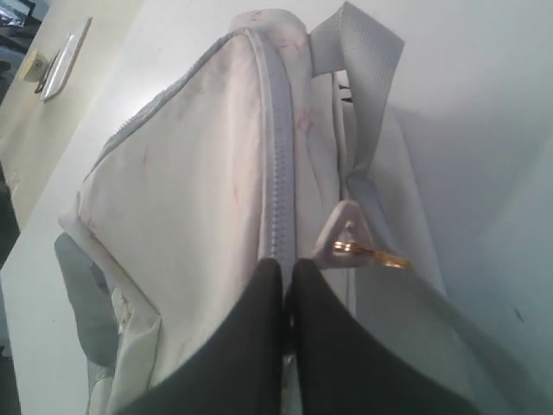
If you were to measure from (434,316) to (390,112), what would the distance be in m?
0.153

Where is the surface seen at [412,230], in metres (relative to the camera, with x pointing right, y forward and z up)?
(0.085, 0.265, -0.026)

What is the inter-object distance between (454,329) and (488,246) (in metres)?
0.049

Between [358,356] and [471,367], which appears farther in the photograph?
[471,367]

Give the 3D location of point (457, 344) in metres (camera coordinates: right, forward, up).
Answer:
(0.095, 0.226, -0.082)

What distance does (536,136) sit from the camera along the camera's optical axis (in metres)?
0.245

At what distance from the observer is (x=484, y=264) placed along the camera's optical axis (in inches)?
9.28

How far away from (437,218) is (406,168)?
4.2 cm

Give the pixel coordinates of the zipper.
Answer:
(279, 172)

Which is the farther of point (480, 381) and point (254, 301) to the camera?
point (480, 381)

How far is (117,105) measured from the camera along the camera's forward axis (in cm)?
77.2

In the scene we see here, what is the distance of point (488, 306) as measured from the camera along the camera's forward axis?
225mm

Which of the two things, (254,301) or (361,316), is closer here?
(254,301)

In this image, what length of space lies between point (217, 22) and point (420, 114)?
0.414 m

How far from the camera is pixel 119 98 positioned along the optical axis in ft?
2.560

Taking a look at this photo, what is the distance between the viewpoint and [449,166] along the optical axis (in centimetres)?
27.4

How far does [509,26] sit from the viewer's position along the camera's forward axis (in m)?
0.286

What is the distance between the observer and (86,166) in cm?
75.0
